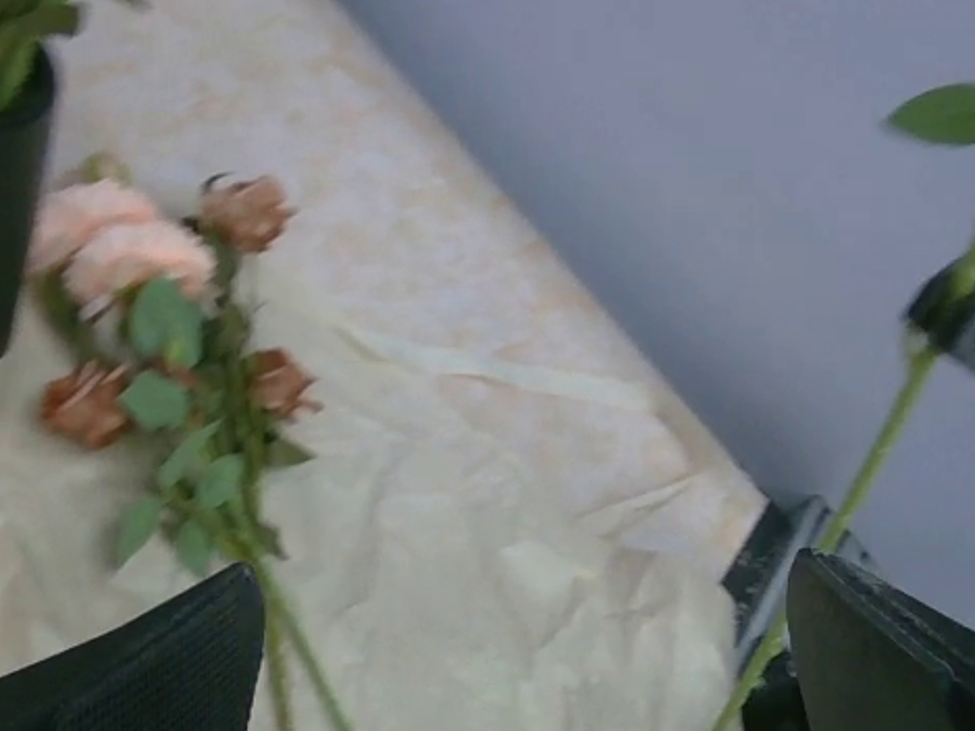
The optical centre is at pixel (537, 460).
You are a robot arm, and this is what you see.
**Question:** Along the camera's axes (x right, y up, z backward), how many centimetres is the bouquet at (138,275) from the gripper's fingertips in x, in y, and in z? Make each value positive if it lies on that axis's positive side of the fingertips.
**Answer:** -21.1, 11.8, -32.3

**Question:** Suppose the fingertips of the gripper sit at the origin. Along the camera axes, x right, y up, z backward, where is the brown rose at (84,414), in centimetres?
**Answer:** -22.4, 4.2, -29.2

